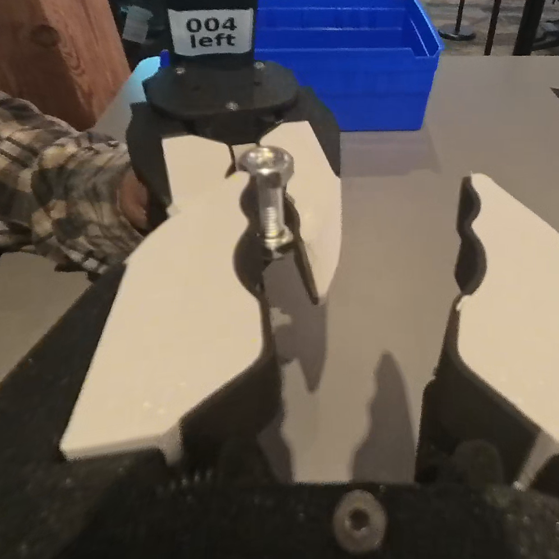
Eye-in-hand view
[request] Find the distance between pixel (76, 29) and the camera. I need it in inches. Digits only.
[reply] 27.9
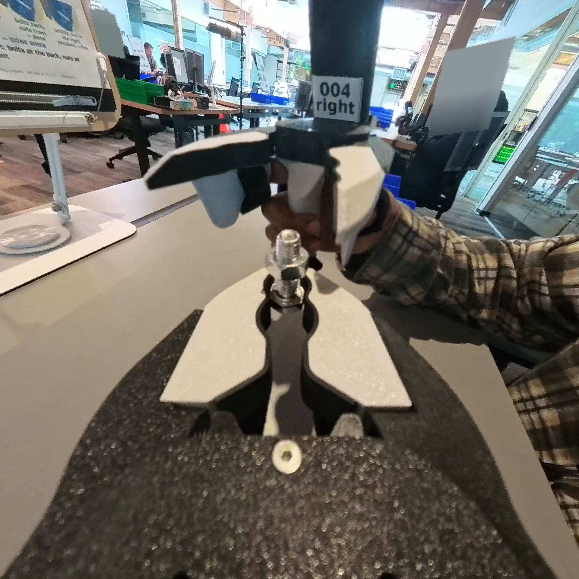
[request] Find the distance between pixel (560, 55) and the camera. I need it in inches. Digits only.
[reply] 123.3
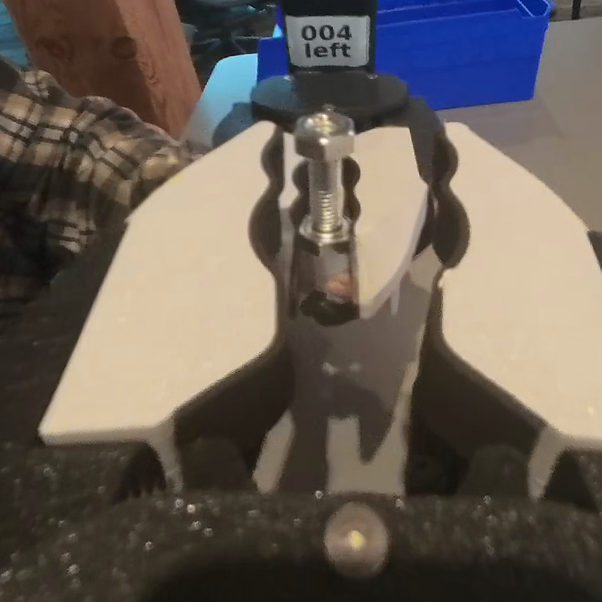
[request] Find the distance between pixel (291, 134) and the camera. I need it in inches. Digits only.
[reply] 8.5
